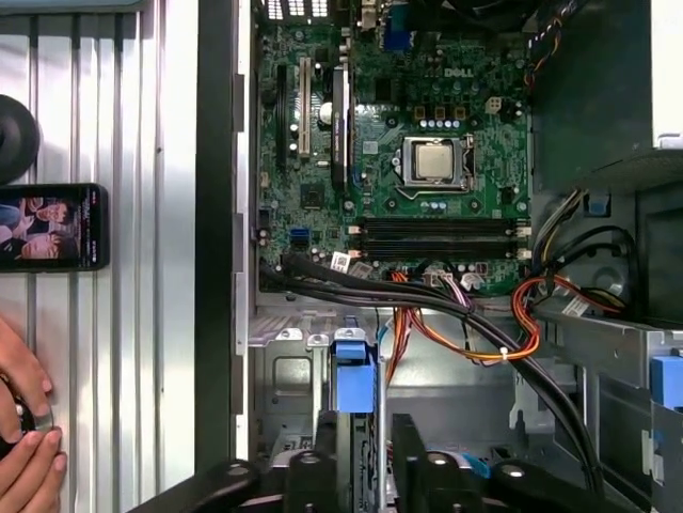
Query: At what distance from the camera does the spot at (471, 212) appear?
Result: 38.1 cm
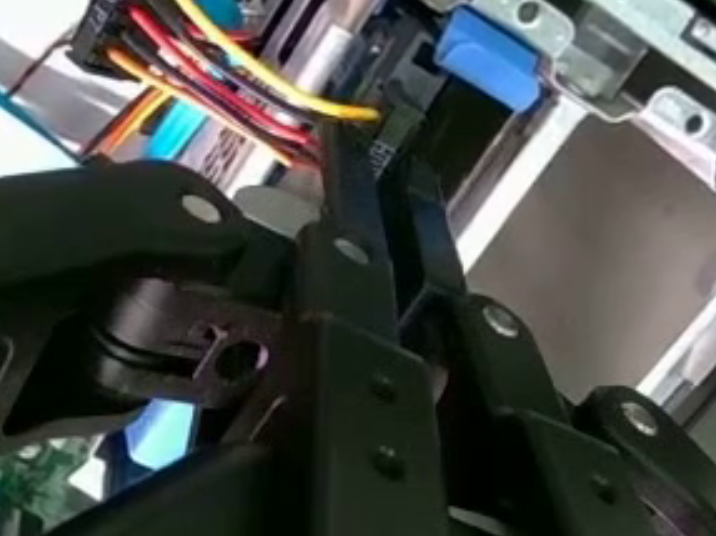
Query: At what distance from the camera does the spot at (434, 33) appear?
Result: 16.0 cm
